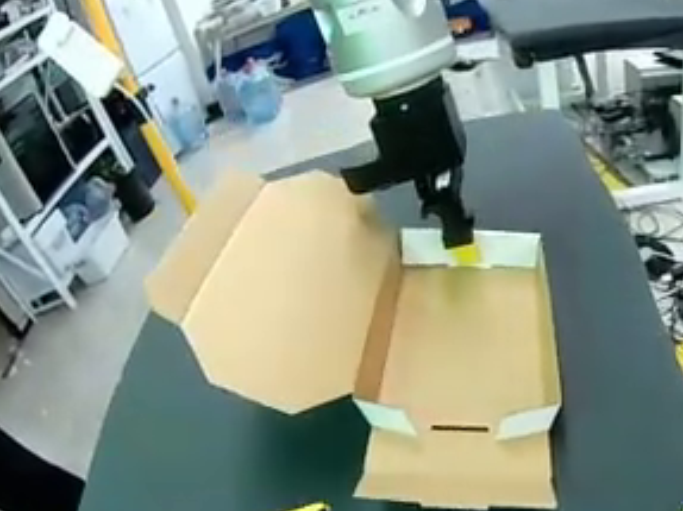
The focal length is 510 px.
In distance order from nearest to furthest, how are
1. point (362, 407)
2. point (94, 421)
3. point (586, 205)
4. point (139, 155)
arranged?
point (362, 407), point (586, 205), point (94, 421), point (139, 155)

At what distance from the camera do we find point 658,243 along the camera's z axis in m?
1.421

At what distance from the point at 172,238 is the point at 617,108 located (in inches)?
98.98

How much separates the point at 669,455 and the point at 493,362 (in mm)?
165

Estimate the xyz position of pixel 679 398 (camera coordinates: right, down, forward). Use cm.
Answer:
(26.6, 11.2, 32.3)

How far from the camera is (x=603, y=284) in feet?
1.469

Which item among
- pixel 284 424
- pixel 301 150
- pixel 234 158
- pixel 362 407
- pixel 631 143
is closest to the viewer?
pixel 362 407

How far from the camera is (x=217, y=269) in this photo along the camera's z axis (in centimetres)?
35.0

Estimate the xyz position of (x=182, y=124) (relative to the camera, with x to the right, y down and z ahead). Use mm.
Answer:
(-1451, -1146, 4181)

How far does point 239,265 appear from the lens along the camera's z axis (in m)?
0.362

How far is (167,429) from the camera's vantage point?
54.3 cm

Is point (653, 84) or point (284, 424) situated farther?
point (653, 84)

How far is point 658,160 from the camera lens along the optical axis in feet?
5.396

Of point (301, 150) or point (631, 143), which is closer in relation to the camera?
point (631, 143)

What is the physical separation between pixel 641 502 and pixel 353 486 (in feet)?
0.765

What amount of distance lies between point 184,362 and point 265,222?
31.4cm

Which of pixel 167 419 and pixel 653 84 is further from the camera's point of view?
pixel 653 84

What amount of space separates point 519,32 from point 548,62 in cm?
13.8

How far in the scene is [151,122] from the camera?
1121mm

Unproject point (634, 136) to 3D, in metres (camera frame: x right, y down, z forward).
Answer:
(1.167, -0.542, 1.799)

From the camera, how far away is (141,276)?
9.068 ft

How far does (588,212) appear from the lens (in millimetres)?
540

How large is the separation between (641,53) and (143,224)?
3188mm
